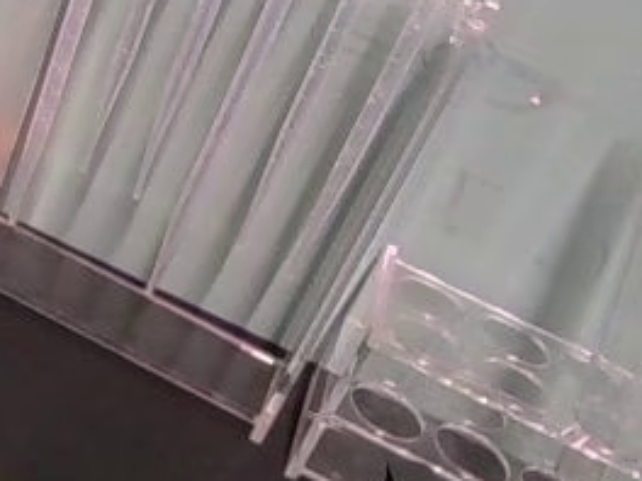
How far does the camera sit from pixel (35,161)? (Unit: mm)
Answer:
Approx. 421 millimetres
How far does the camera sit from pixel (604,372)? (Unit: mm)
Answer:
Approx. 433 millimetres
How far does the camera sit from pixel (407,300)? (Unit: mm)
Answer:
Approx. 431 millimetres
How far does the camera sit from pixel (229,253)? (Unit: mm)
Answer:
Approx. 433 millimetres
